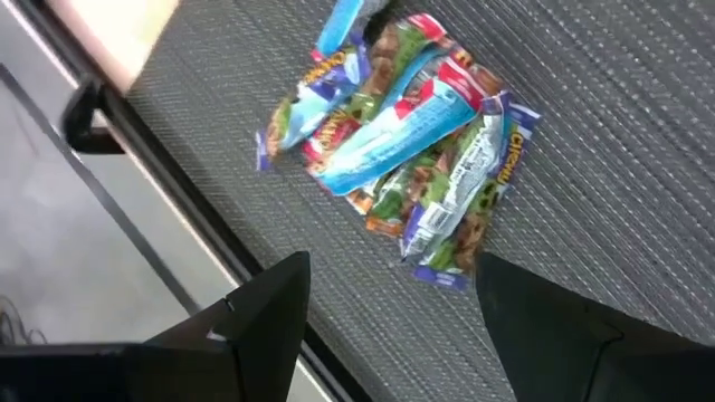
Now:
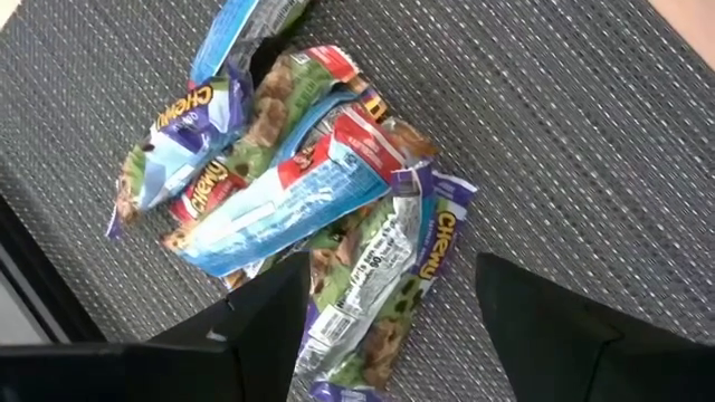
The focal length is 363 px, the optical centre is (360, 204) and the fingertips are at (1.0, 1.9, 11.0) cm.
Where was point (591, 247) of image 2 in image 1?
[633, 154]
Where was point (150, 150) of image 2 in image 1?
[296, 102]
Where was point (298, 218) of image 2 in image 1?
[411, 140]
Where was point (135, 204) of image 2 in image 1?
[280, 145]
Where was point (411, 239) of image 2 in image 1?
[494, 147]
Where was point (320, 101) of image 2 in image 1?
[416, 57]
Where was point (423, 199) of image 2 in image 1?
[504, 117]
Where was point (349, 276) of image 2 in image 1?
[448, 179]
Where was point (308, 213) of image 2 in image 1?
[418, 136]
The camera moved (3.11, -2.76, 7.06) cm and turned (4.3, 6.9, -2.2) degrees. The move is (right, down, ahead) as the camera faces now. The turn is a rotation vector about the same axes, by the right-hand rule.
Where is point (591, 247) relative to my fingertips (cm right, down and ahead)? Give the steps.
Match in image 1: (633, 154)
Lens distortion: small
Without the rotation = (633, 154) rotated by (-4.3, -6.9, 2.2) degrees = (570, 193)
Shift in y = 193 - 247 = -54 px
Pixels from centre = 193 - 204 = -11 px
Depth = (focal length * move down - pixels from centre * move ahead) / shift = (363 * (-2.76) - (-11) * 7.06) / (-54) = (-1001.88 - (-77.66)) / (-54) = -924.22 / (-54) = 17.1 cm
Right of the camera = (x - centre x) * depth / focal length = (591 - 360) * 17.1 / 363 = 10.9 cm
Down from the camera = (y - centre y) * depth / focal length = (247 - 204) * 17.1 / 363 = 2.0 cm
From the fingertips = (right, down, depth) - fingertips = (10.9, 2.0, 17.1) - (1.0, 1.9, 11.0) = (9.9, 0.1, 6.1) cm
Between the fingers? no
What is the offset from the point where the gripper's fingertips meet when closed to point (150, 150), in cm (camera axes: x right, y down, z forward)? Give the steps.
Match in image 1: (296, 102)
Lens distortion: small
Without the rotation = (296, 102) rotated by (-4.3, -6.9, 2.2) degrees = (255, 125)
Shift in x = 255 - 150 = 105 px
Pixels from centre = 255 - 360 = -105 px
Depth = (focal length * move right - pixels from centre * move ahead) / shift = (363 * 3.11 - (-105) * 7.06) / 105 = (1128.93 - (-741.3)) / 105 = 1870.23 / 105 = 17.8 cm
Right of the camera = (x - centre x) * depth / focal length = (150 - 360) * 17.8 / 363 = -10.3 cm
Down from the camera = (y - centre y) * depth / focal length = (150 - 204) * 17.8 / 363 = -2.6 cm
From the fingertips = (right, down, depth) - fingertips = (-10.3, -2.6, 17.8) - (1.0, 1.9, 11.0) = (-11.3, -4.5, 6.8) cm
Between the fingers? no
